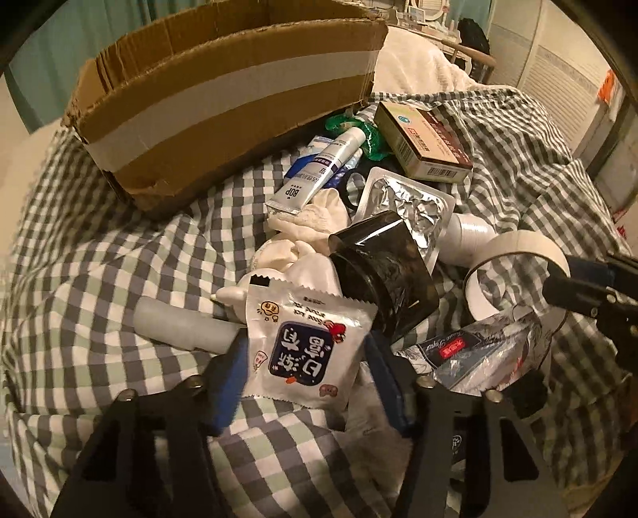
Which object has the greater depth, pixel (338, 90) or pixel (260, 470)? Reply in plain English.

Measured from the camera, the farther of pixel (338, 90) and pixel (260, 470) is pixel (338, 90).

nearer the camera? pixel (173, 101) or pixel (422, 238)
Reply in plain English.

Comparing pixel (173, 101) and pixel (422, 238), the smaller distance from the camera belongs to pixel (173, 101).

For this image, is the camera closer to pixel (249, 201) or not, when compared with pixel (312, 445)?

No.

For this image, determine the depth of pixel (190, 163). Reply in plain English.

From the viewpoint of this photo, pixel (190, 163) is 15.5 centimeters away.

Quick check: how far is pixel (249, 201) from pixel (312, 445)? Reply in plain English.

The Euclidean distance from pixel (249, 201) to pixel (312, 445) measures 18.7 centimeters.

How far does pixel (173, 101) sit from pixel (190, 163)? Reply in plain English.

Measured in 3D, the distance from pixel (190, 163) to pixel (173, 101) is 5.7 centimeters.

